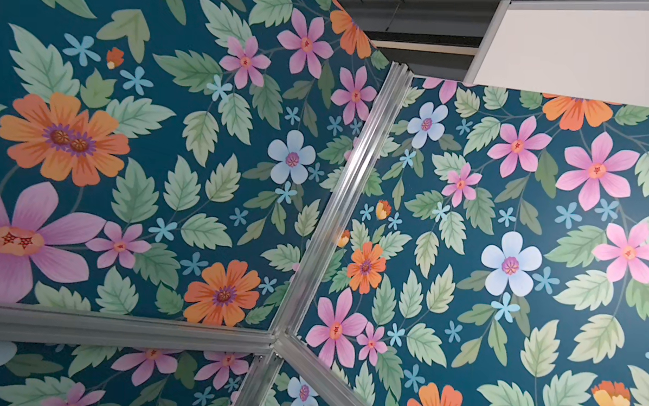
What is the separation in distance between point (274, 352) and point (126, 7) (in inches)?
20.67

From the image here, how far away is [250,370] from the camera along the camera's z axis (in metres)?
0.729

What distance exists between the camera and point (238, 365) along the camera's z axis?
0.714 metres

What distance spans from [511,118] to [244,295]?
1.735 ft

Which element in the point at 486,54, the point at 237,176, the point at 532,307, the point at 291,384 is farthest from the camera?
the point at 486,54

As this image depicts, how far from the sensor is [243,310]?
0.688 meters

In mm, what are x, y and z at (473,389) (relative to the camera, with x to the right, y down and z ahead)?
(203, 239, 450)

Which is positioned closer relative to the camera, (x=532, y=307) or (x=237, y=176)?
(x=532, y=307)

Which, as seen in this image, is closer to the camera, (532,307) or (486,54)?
(532,307)

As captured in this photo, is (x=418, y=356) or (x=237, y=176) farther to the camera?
(x=237, y=176)

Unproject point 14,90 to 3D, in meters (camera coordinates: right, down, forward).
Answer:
(-0.294, -0.100, 0.462)

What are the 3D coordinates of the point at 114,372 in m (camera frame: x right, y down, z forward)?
(-0.285, 0.228, 0.596)

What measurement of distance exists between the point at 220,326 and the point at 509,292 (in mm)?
474

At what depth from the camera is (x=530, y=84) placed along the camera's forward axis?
65.1 cm

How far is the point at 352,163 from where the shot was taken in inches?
28.40

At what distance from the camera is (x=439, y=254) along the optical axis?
1.805ft

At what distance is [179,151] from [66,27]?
0.507ft

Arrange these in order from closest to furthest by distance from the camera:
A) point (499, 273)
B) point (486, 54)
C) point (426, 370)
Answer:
1. point (499, 273)
2. point (426, 370)
3. point (486, 54)

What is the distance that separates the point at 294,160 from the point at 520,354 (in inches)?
18.13

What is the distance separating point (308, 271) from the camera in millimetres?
720

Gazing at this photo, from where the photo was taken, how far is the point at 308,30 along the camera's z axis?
24.38 inches

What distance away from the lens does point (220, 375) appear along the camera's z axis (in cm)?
69.7

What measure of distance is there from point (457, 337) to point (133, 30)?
0.538 meters
